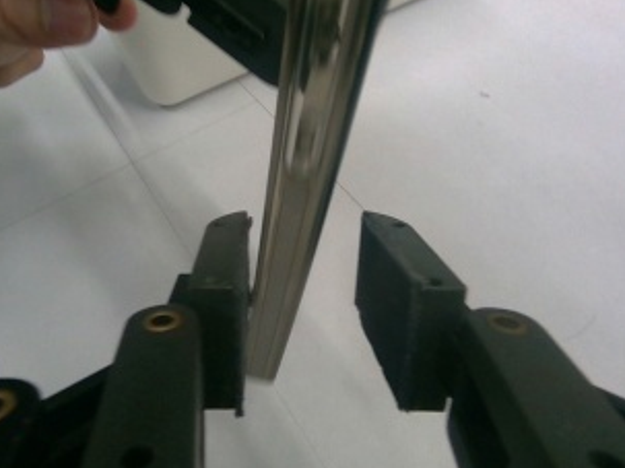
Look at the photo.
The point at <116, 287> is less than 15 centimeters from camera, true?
No.

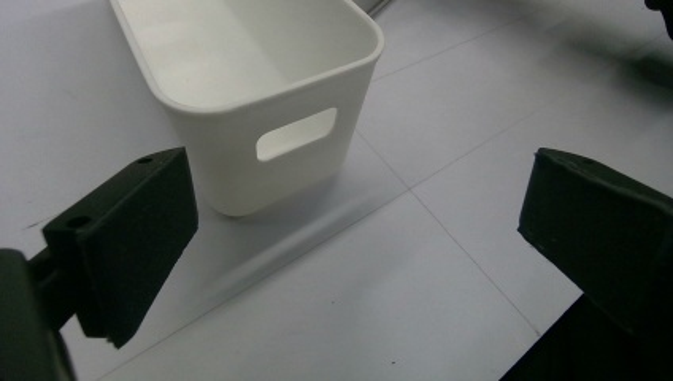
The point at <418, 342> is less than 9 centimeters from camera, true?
No.

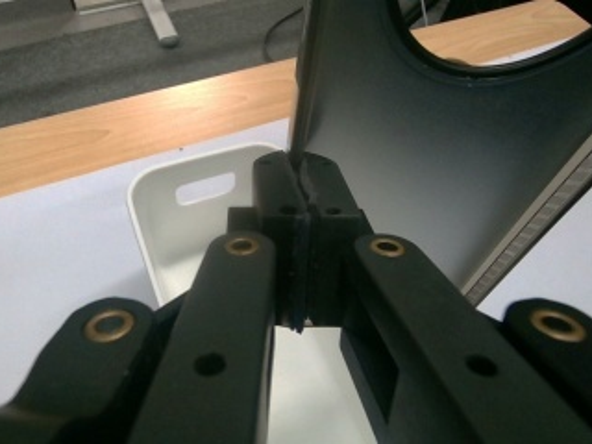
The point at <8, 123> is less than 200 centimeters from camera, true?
Yes.

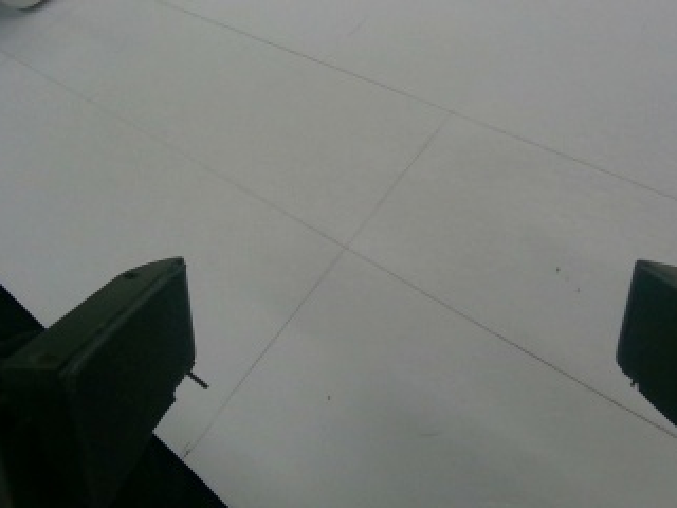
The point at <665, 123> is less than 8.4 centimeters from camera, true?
No.

